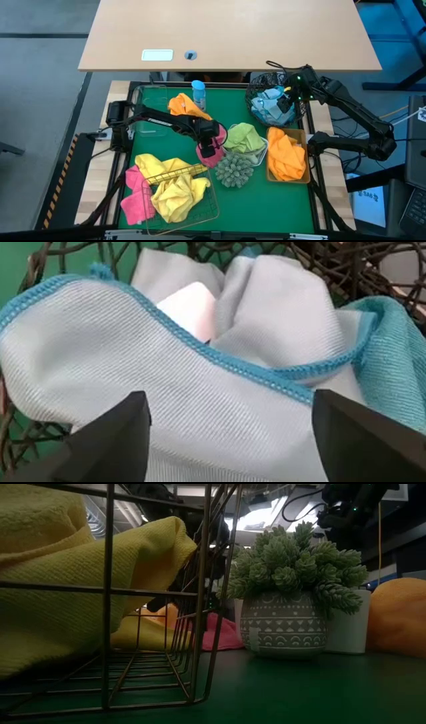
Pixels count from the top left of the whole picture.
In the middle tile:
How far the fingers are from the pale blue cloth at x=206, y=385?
Roughly 5.6 cm
